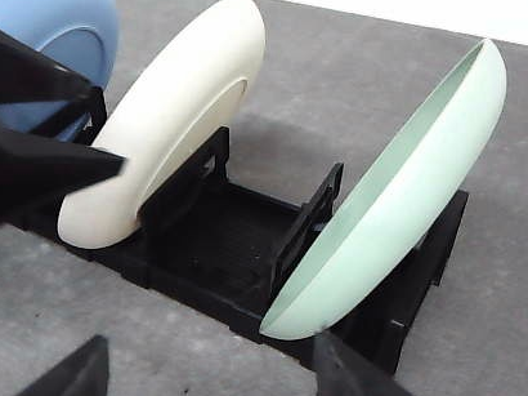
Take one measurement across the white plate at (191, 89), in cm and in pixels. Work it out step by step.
Real span: about 18.4 cm
Opposite edges: (64, 239), (258, 11)
Span in the image = sqrt((258 - 64)^2 + (239 - 11)^2) = 299 px
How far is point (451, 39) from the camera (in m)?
0.672
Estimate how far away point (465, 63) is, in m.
0.295
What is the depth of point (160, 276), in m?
0.413
